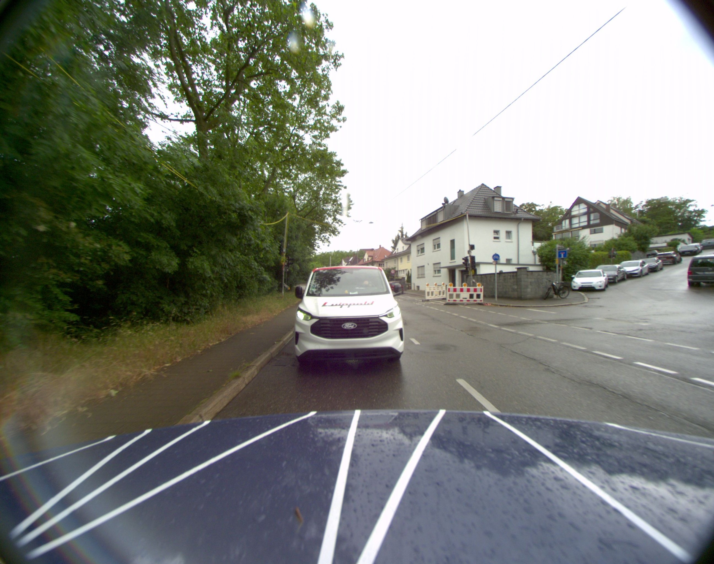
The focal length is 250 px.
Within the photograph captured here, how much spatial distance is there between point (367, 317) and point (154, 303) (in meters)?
6.12

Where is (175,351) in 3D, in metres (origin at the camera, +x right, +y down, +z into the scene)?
(-3.47, 1.26, 4.75)

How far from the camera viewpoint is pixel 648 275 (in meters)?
24.4

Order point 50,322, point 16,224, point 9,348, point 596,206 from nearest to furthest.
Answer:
point 16,224
point 9,348
point 50,322
point 596,206

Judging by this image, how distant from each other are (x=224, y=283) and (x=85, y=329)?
3631mm

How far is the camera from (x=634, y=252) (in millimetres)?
33076

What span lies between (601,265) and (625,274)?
302cm

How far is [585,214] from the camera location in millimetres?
51723

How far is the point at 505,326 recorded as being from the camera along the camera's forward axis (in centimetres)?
861

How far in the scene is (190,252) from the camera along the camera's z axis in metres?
6.70

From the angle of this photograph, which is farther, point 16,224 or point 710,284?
point 710,284

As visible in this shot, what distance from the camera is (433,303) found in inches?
652

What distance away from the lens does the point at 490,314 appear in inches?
439

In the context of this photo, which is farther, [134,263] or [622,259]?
[622,259]

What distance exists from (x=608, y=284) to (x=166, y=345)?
27226mm

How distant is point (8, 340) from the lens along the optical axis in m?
3.17

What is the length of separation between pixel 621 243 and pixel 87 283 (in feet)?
160

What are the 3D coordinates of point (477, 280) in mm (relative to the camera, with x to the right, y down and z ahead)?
(9178, -315, 19277)

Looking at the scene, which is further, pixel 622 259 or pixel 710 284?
pixel 622 259

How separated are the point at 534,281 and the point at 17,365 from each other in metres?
19.1

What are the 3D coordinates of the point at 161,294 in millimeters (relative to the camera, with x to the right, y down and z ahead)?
(-5478, 259, 6956)

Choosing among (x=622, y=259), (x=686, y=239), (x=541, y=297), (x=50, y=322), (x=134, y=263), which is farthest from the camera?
(x=686, y=239)

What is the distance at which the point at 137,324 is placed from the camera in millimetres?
6267
